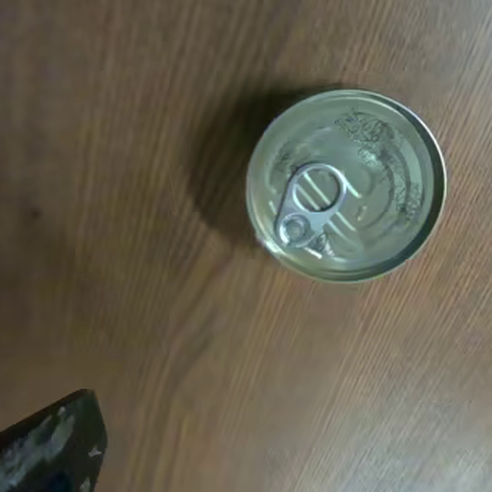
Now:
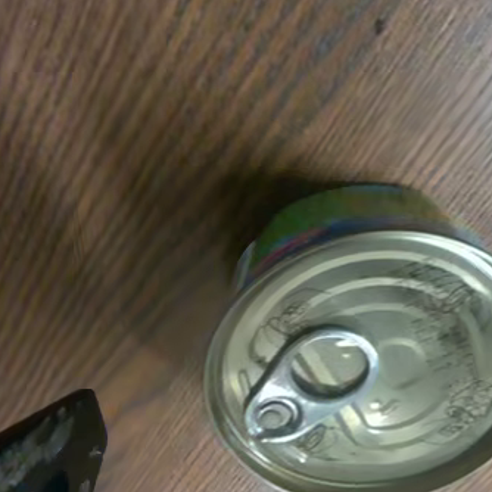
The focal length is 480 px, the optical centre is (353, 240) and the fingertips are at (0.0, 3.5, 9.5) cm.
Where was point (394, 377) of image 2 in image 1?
[358, 189]
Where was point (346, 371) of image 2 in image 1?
[328, 191]
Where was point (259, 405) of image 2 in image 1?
[284, 224]
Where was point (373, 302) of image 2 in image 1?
[331, 143]
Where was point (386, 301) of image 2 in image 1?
[338, 140]
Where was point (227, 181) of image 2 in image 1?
[239, 105]
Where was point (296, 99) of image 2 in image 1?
[267, 46]
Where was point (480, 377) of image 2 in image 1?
[409, 180]
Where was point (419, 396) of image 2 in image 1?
[377, 200]
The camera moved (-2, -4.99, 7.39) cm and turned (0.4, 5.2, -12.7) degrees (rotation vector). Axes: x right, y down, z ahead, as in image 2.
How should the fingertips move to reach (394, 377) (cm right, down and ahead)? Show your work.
In image 1: (358, 189)
Lens distortion: small
Without the rotation = (358, 189) rotated by (-0.4, -5.2, 12.7) degrees = (325, 190)
Disparity in y = 190 - 377 = -187 px
Pixels from centre = 190 - 240 = -50 px
Depth = (focal length × move down - pixels from centre × move ahead) / disparity = (480 × (-4.99) - (-50) × 7.39) / (-187) = (-2395.2 - (-369.5)) / (-187) = -2025.7 / (-187) = 10.8 cm
Right of the camera = (x - centre x) × depth / focal length = (394 - 353) × 10.8 / 480 = 0.9 cm
Down from the camera = (y - centre y) × depth / focal length = (377 - 240) × 10.8 / 480 = 3.1 cm
From the fingertips = (right, down, depth) - fingertips = (0.9, 3.1, 10.8) - (0.0, 3.5, 9.5) = (0.9, -0.4, 1.3) cm
Between the fingers? maybe
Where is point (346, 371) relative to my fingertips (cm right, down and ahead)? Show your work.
In image 1: (328, 191)
Lens distortion: small
Without the rotation = (328, 191) rotated by (-0.4, -5.2, 12.7) degrees = (296, 185)
Disparity in y = 185 - 371 = -186 px
Pixels from centre = 185 - 240 = -55 px
Depth = (focal length × move down - pixels from centre × move ahead) / disparity = (480 × (-4.99) - (-55) × 7.39) / (-186) = (-2395.2 - (-406.45)) / (-186) = -1988.75 / (-186) = 10.7 cm
Right of the camera = (x - centre x) × depth / focal length = (346 - 353) × 10.7 / 480 = -0.2 cm
Down from the camera = (y - centre y) × depth / focal length = (371 - 240) × 10.7 / 480 = 2.9 cm
From the fingertips = (right, down, depth) - fingertips = (-0.2, 2.9, 10.7) - (0.0, 3.5, 9.5) = (-0.2, -0.6, 1.2) cm
Between the fingers? maybe
